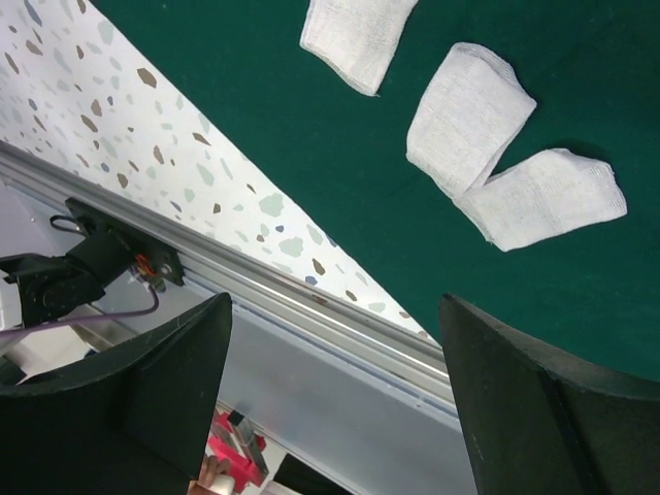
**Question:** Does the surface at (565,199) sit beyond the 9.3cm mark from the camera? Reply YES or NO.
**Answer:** YES

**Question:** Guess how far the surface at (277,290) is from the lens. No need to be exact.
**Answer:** I'd estimate 43cm.

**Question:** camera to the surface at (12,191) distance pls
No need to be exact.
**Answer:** Around 66cm.

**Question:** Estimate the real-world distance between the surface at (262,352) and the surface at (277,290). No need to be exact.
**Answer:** About 17cm, straight-line.

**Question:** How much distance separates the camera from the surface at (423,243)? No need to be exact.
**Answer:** 27cm.

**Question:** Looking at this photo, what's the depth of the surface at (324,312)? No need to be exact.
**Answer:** It's 41cm away.

